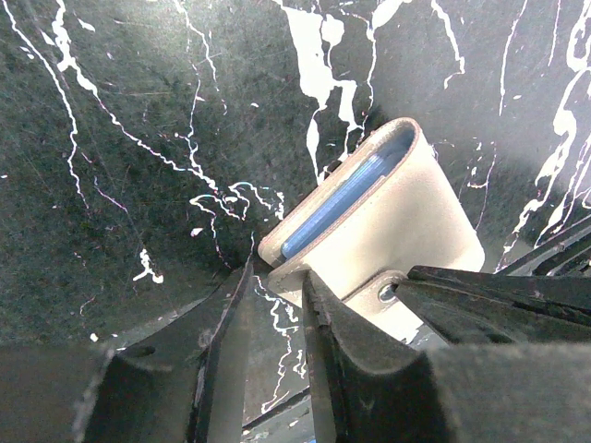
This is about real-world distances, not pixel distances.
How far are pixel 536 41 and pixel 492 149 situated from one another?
0.047m

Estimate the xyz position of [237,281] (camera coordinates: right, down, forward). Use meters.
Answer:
(-0.018, 0.019, 0.122)

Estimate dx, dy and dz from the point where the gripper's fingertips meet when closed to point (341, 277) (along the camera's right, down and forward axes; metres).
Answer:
(0.025, 0.002, 0.004)

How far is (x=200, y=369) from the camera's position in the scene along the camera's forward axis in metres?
0.061

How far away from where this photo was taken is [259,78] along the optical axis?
0.369 ft

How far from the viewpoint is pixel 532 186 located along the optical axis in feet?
0.767

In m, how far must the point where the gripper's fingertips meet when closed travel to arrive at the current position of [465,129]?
0.103

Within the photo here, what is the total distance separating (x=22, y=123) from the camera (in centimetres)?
8.8

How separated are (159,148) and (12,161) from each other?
1.36 inches

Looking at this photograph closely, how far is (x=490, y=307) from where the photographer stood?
0.132 meters

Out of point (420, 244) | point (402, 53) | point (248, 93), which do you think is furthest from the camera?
point (420, 244)

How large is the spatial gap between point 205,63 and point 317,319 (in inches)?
2.77

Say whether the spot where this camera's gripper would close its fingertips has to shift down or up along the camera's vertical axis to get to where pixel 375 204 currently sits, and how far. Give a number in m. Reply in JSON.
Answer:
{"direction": "up", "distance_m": 0.025}

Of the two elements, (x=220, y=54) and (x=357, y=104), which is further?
(x=357, y=104)

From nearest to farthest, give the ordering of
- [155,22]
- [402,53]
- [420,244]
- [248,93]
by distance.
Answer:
[155,22] → [248,93] → [402,53] → [420,244]

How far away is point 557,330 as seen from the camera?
11.5 centimetres

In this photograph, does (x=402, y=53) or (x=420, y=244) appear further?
(x=420, y=244)

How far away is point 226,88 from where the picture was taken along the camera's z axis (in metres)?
0.109

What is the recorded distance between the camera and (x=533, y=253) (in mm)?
294

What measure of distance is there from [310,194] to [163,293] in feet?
0.205

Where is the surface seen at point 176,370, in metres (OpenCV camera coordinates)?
(-0.014, 0.018, 0.047)

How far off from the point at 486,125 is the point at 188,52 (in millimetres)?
137

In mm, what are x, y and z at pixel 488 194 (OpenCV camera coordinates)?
(101, -14, 213)

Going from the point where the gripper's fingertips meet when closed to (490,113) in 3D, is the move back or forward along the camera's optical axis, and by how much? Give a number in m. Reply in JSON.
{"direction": "forward", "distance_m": 0.027}

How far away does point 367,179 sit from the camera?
5.66 inches

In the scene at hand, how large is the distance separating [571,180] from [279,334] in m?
0.210
